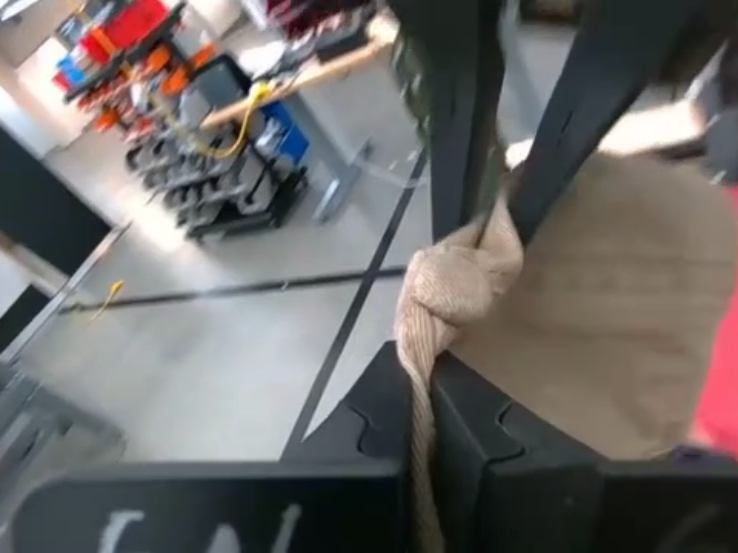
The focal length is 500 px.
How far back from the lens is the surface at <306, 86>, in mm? 2201 millimetres.
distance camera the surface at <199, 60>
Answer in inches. 107 inches.
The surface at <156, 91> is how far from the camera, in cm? 266 centimetres.
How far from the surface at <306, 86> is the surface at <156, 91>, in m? 1.00 metres.
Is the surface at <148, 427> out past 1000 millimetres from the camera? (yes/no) Yes.
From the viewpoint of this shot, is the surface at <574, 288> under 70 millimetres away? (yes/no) No.
